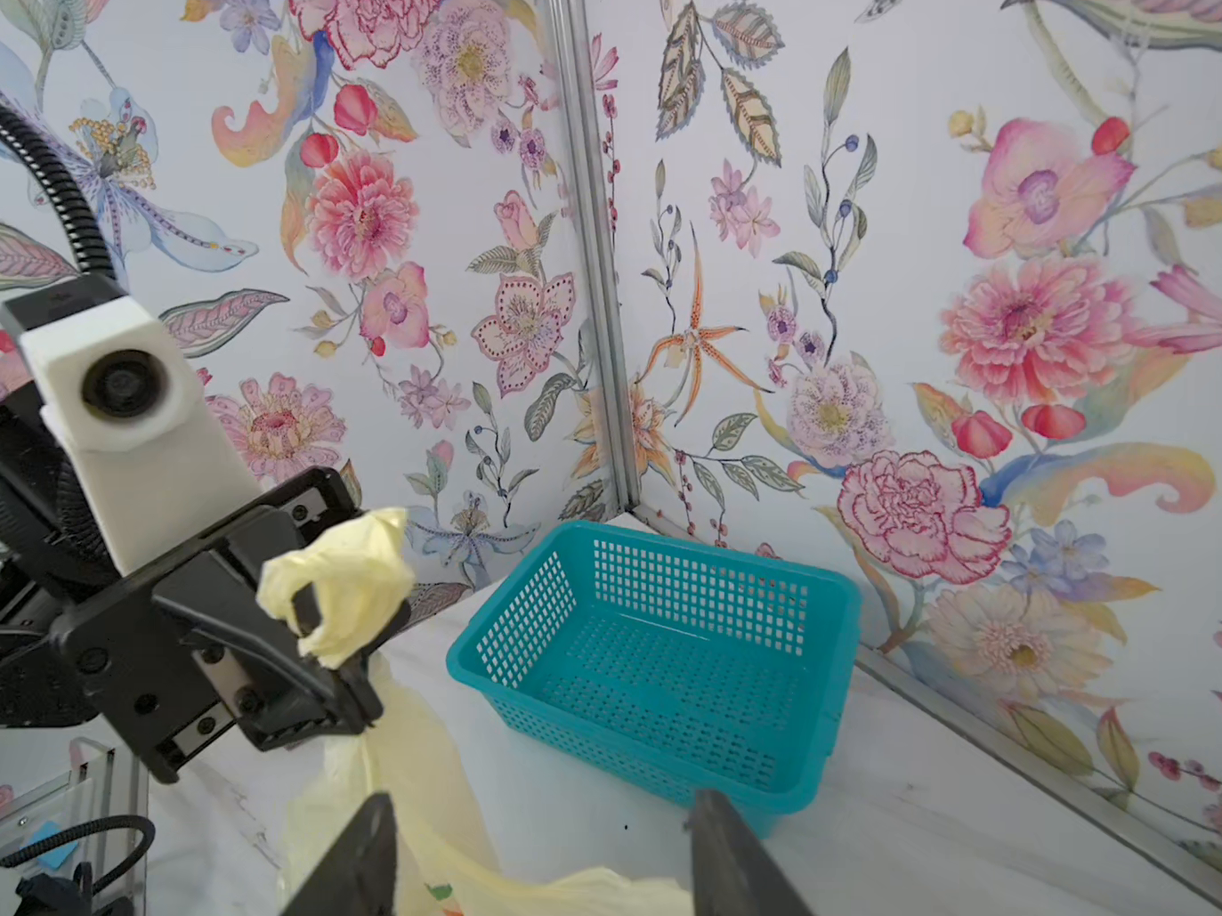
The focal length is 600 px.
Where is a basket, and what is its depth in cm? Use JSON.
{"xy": [664, 654], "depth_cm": 69.7}
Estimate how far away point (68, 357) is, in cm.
14.8
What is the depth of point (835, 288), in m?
0.565
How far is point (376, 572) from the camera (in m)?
0.129
